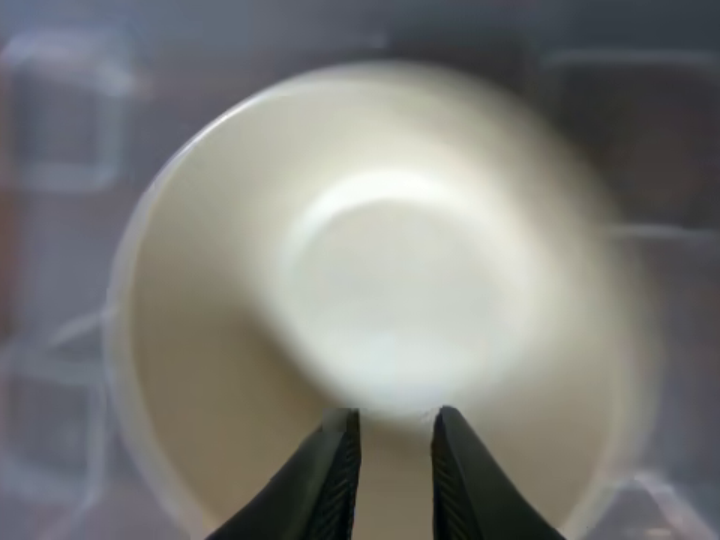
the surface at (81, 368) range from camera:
271 millimeters
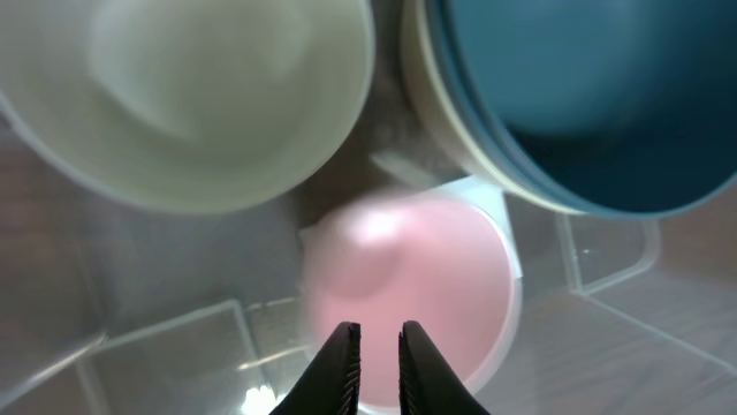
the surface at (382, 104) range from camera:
208 millimeters
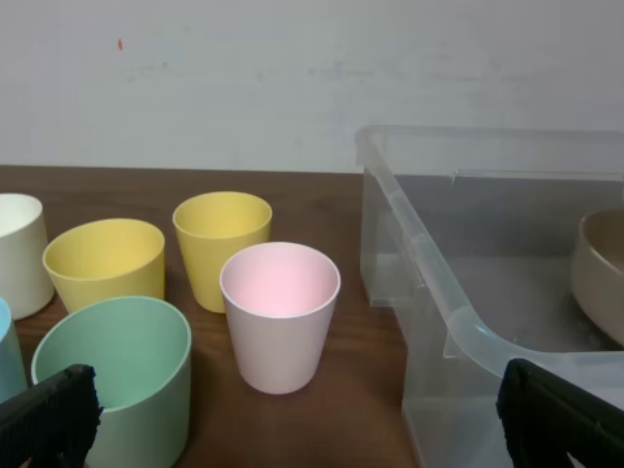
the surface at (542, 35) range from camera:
522 millimeters
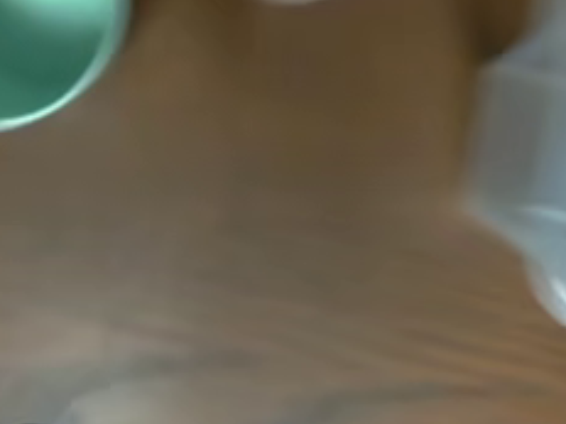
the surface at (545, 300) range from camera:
340 millimeters
